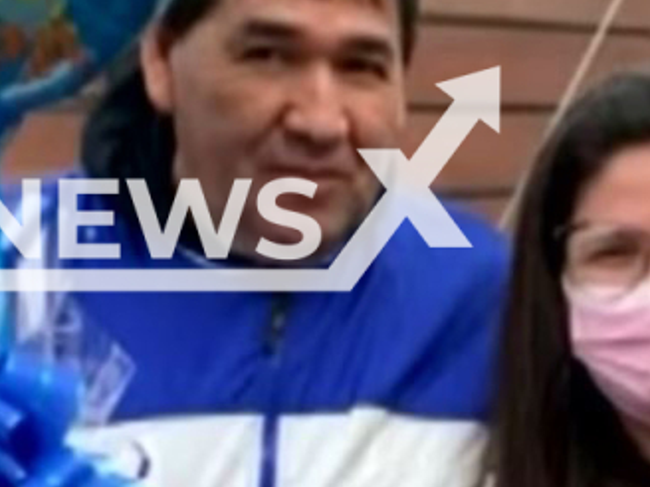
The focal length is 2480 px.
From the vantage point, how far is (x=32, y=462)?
6.04ft

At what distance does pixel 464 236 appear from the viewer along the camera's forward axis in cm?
241

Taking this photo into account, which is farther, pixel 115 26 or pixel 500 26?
pixel 500 26

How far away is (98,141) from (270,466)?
0.39 meters

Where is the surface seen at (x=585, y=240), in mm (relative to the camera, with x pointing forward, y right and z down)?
(2180, 228, -3)

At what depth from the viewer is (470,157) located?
666 cm

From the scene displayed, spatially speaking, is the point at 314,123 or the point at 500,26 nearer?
the point at 314,123

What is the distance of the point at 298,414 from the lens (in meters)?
2.17

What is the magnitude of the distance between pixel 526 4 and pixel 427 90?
71 cm

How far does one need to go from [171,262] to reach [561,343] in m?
0.36

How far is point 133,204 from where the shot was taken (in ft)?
7.47

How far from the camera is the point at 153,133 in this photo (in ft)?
7.55

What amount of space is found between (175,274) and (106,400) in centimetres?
22

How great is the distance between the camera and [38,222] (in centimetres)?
222

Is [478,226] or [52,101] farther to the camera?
[478,226]

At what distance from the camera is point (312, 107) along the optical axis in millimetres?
2113

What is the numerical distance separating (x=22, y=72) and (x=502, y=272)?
59 centimetres

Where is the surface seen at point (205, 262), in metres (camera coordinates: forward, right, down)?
(2.24, -0.11, 0.02)

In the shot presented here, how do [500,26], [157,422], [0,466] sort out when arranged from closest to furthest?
[0,466]
[157,422]
[500,26]

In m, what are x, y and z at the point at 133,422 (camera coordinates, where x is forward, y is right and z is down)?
(2.14, -0.17, 0.15)

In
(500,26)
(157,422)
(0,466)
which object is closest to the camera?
(0,466)

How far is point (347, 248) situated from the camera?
2227 millimetres

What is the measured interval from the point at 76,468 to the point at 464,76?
4.96 meters
